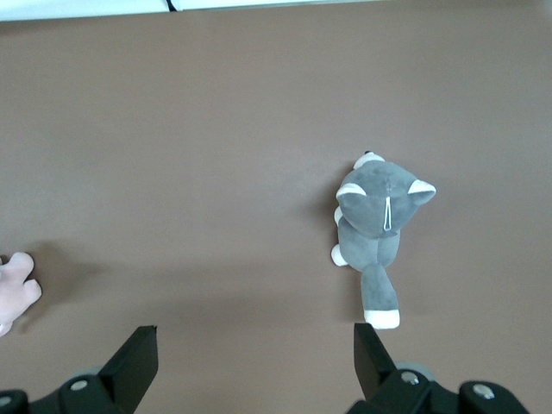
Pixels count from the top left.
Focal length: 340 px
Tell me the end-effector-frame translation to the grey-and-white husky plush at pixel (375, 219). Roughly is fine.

15cm to the right, 1cm up and 31cm forward, gripper frame.

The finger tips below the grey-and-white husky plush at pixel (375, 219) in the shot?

Yes.

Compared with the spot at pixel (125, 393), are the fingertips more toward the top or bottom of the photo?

The fingertips are closer to the top edge than the spot at pixel (125, 393).

